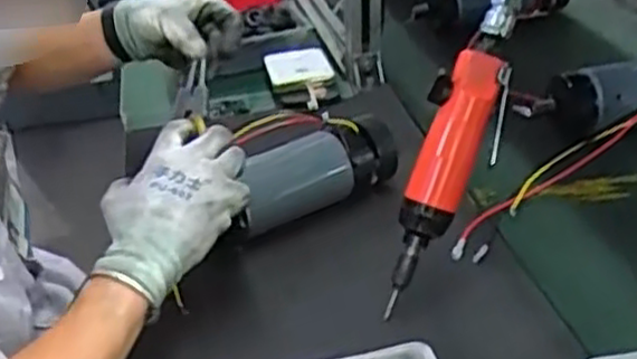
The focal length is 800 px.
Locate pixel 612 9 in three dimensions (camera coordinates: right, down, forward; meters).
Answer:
(0.448, -0.258, 1.335)

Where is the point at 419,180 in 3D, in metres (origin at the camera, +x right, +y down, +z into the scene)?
(0.079, 0.002, 0.652)

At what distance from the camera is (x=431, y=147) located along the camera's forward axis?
0.647 m

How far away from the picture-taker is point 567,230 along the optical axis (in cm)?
77.9

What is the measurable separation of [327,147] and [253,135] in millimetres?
76

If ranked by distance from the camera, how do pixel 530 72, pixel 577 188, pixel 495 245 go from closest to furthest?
pixel 495 245 < pixel 577 188 < pixel 530 72

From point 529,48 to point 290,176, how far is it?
539 mm

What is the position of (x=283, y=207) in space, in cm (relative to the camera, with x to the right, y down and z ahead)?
(-3.6, 2.8, 80.7)

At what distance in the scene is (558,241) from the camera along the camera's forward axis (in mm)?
771

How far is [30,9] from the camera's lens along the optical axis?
0.927m

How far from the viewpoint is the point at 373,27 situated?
107.8cm

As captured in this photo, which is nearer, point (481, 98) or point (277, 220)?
point (481, 98)

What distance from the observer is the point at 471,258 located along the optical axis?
2.407 ft

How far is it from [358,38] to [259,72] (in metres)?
0.188

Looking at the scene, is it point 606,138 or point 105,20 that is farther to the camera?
point 606,138

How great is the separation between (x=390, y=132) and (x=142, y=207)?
0.326 meters

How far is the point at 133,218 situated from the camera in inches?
24.22

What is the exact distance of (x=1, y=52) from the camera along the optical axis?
630mm

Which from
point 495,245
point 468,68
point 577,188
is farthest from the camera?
point 577,188

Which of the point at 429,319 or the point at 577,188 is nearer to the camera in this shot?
the point at 429,319

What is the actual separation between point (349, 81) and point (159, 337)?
0.534m

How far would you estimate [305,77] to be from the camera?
1068 mm

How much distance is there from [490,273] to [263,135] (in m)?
0.249
